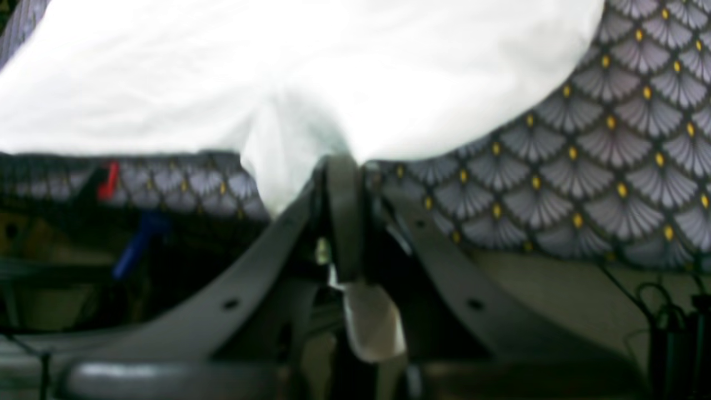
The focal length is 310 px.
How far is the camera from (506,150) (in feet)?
0.59

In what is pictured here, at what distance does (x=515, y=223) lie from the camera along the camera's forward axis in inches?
6.63

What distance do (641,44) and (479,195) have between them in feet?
0.42

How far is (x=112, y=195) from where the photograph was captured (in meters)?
0.30

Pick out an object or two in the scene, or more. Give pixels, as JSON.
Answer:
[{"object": "white cloth", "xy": [305, 66]}]

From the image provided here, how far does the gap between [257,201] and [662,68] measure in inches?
10.65

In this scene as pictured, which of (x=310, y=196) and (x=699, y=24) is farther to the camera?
(x=699, y=24)

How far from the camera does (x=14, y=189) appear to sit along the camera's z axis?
36.3cm

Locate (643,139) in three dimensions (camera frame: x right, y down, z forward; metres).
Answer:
(0.153, -0.032, 0.160)

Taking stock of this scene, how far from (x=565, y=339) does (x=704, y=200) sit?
166 mm

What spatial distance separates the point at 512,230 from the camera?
168 millimetres

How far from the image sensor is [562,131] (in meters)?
0.17

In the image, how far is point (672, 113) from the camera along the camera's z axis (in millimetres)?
159

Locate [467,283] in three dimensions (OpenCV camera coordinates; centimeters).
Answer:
(2.3, 1.7, 6.3)

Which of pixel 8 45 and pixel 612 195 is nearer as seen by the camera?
pixel 612 195

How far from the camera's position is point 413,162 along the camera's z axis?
0.641 ft

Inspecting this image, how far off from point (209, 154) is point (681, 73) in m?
0.33

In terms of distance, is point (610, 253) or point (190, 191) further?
point (190, 191)
